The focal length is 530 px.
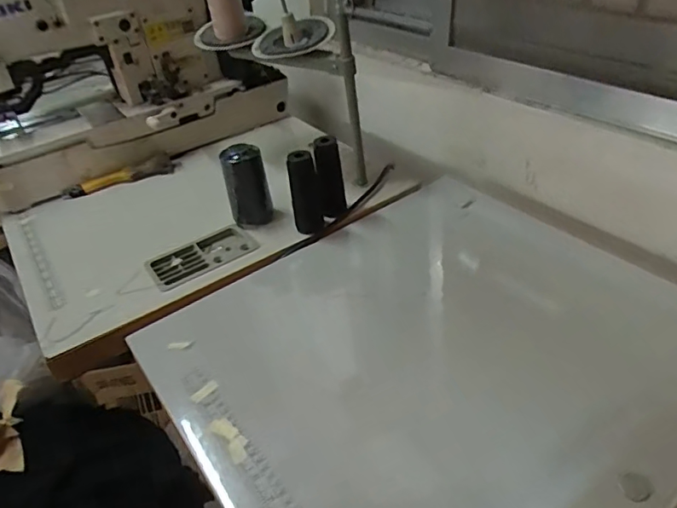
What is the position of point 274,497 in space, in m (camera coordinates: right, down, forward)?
(-0.055, 0.210, 0.453)

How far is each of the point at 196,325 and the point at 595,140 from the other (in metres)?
0.634

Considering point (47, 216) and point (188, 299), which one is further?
point (47, 216)

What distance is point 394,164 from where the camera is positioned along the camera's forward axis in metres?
0.908

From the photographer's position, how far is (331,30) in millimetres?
803

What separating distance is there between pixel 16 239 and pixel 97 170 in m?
0.186

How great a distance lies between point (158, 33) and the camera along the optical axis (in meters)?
0.969

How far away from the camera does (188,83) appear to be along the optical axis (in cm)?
100.4

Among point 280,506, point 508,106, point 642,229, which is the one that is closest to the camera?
point 280,506

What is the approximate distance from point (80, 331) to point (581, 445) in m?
0.554

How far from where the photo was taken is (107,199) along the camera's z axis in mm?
932

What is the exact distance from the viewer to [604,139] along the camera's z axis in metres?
0.769

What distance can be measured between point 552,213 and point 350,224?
34.5cm

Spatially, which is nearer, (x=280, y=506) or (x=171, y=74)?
(x=280, y=506)

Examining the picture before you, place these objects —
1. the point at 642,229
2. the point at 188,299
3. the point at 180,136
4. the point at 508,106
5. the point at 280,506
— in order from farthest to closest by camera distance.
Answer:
the point at 180,136
the point at 508,106
the point at 642,229
the point at 188,299
the point at 280,506

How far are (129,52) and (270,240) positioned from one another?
1.597 ft

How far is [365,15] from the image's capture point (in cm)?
123.8

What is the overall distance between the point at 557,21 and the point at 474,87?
0.601 feet

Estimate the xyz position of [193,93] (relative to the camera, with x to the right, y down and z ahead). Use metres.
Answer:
(-0.280, -0.312, 1.019)

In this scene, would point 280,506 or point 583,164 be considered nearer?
point 280,506

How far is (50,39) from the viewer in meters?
0.818

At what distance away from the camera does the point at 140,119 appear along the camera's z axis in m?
0.948

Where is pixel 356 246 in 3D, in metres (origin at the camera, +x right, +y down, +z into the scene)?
(0.028, -0.011, 0.808)
